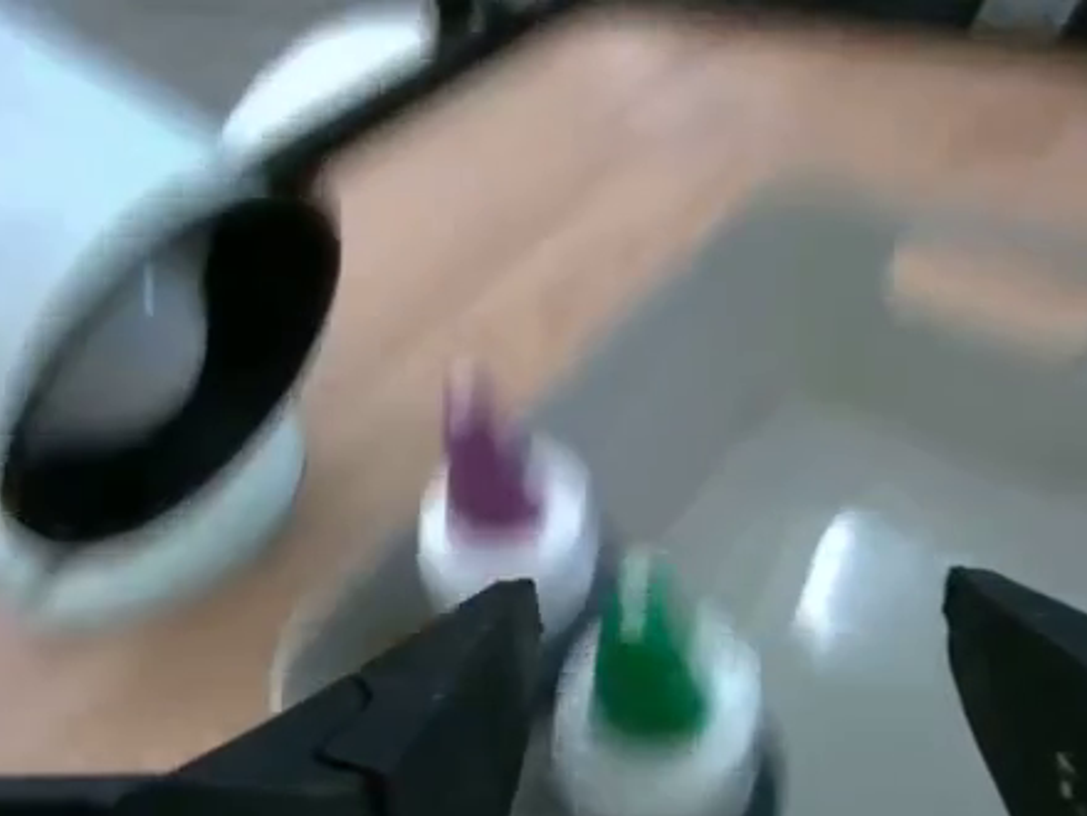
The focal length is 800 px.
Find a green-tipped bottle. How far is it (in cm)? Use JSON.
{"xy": [648, 696], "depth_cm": 9.4}
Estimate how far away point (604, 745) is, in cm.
10.0
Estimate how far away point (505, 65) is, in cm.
53.4
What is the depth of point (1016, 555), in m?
0.231
